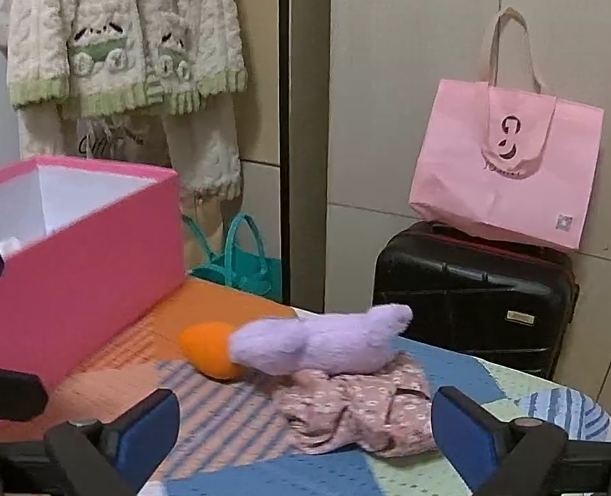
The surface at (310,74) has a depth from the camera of 128 centimeters.
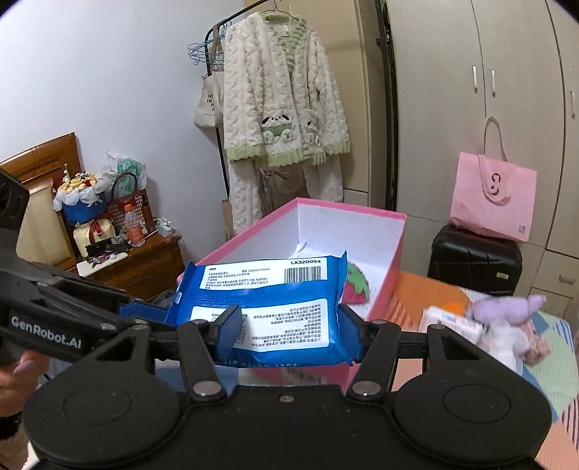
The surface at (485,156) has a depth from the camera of 74 centimeters.
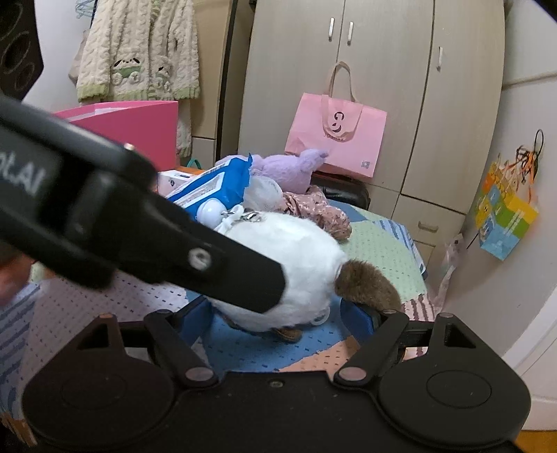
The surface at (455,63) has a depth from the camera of 63 centimeters.
